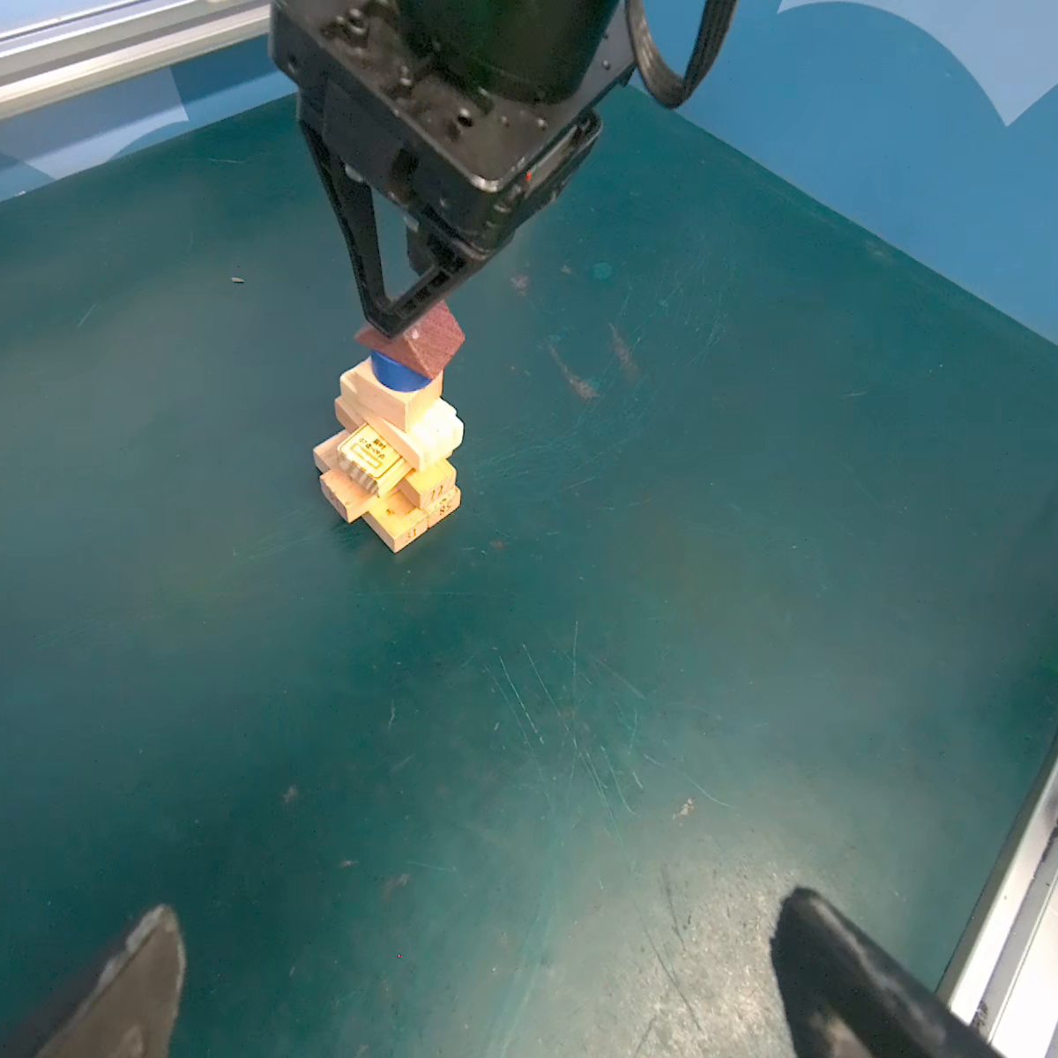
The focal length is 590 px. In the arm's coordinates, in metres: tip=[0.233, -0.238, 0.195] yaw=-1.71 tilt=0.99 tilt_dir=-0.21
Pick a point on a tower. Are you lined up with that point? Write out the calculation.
Tower: at (391, 459)
Spot straight below the gripper: (426, 943)
Error right in the image ~ -0.026 m
Error up in the image ~ 0.189 m
Image right, in the arm's axes = (cos(yaw), sin(yaw)) = (cos(-1.71), sin(-1.71)) = (-0.139, -0.990)
Image up, in the arm's axes = (-sin(yaw), cos(yaw)) = (0.990, -0.139)
Move = error right * image right + error up * image up = -0.026 * (-0.139, -0.990) + 0.189 * (0.990, -0.139) = (0.191, -0.001) m
Target = tip + move = (0.233, -0.238) + (0.191, -0.001) = (0.424, -0.239) m
Length of the move = sqrt(0.191**2 + (-0.001)**2) = 0.191 m
Lined up (within 0.02 m)? 0.191 >= 0.02, so no
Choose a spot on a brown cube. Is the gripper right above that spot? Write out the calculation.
Brown cube: at (421, 346)
Spot straight below the gripper: (426, 943)
Error right in the image ~ -0.012 m
Error up in the image ~ 0.197 m
Image right, in the arm's axes = (cos(yaw), sin(yaw)) = (cos(-1.71), sin(-1.71)) = (-0.139, -0.990)
Image up, in the arm's axes = (-sin(yaw), cos(yaw)) = (0.990, -0.139)
Move = error right * image right + error up * image up = -0.012 * (-0.139, -0.990) + 0.197 * (0.990, -0.139) = (0.197, -0.016) m
Target = tip + move = (0.233, -0.238) + (0.197, -0.016) = (0.430, -0.254) m
Length of the move = sqrt(0.197**2 + (-0.016)**2) = 0.198 m
Lined up (within 0.02 m)? 0.198 >= 0.02, so no
